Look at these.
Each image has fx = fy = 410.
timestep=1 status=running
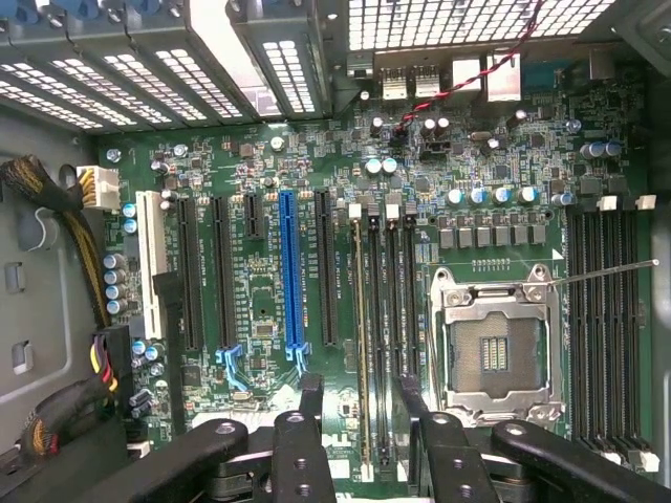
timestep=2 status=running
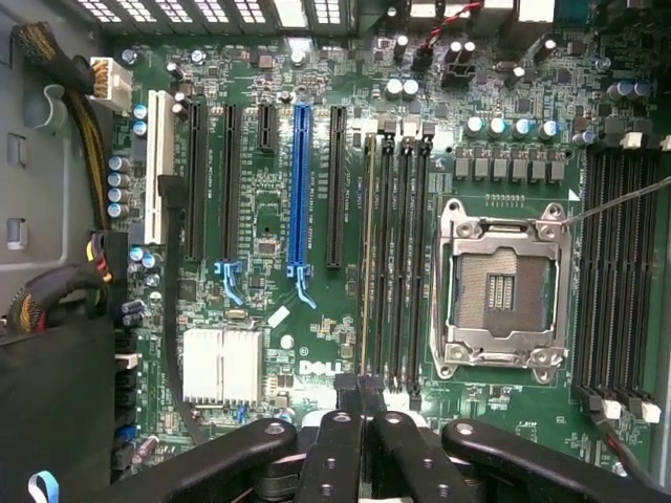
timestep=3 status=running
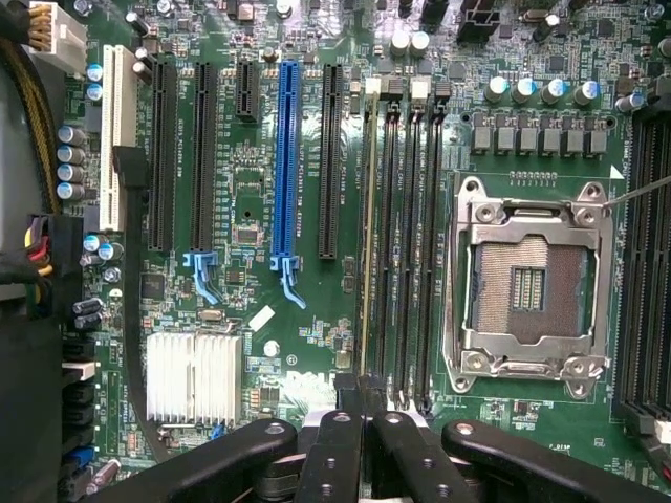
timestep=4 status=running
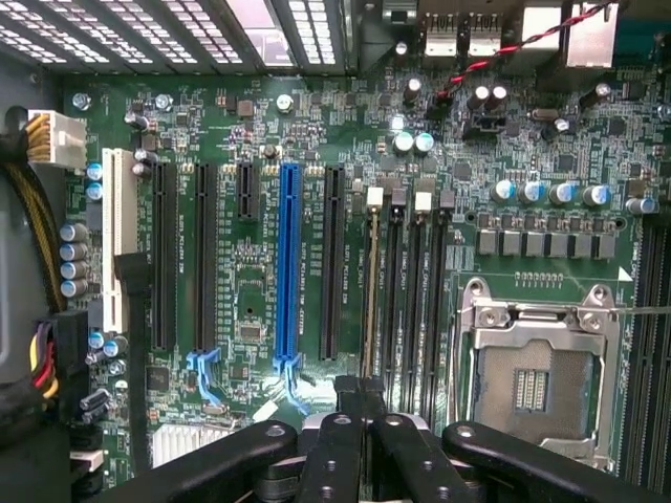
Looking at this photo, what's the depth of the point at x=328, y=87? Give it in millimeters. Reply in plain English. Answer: The point at x=328, y=87 sits about 189 millimetres away.
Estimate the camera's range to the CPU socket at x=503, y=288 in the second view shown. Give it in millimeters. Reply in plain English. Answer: The CPU socket at x=503, y=288 in the second view shown sits about 231 millimetres away.
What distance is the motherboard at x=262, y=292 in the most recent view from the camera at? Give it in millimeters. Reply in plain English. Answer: It's 198 millimetres away.
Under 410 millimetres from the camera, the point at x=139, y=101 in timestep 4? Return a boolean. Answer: True
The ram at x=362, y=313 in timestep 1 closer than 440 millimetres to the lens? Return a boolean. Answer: True
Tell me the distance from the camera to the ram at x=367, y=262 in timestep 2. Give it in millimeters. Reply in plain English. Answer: It's about 228 millimetres away.
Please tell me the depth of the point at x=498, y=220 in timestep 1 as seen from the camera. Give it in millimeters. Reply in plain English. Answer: That's 235 millimetres.
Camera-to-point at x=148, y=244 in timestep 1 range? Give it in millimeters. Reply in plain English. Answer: The camera is 235 millimetres from the point at x=148, y=244 in timestep 1.
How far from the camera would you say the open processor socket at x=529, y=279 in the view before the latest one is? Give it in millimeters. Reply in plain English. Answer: The depth is 192 millimetres.
